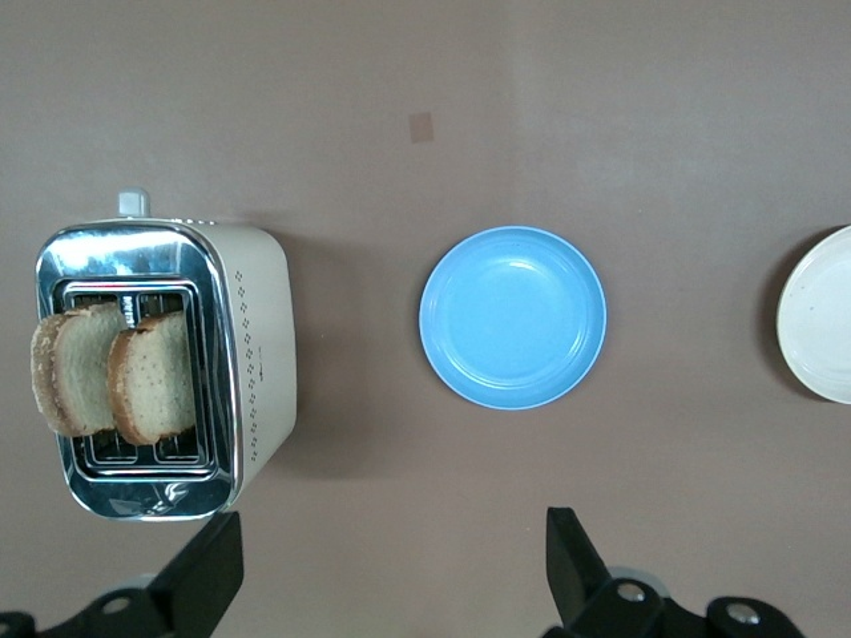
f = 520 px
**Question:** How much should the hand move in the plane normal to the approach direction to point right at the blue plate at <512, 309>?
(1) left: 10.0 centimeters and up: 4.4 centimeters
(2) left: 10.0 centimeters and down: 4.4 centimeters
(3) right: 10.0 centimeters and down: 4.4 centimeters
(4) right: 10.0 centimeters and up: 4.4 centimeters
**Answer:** (4)

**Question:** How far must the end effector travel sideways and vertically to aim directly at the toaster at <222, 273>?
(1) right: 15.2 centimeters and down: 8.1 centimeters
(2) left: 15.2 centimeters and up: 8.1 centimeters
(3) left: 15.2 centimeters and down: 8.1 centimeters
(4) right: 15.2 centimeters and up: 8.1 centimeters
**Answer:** (2)

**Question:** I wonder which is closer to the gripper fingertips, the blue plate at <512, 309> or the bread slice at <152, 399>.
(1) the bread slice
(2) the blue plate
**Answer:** (1)

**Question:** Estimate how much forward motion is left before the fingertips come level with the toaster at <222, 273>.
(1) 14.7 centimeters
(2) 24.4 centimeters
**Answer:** (2)

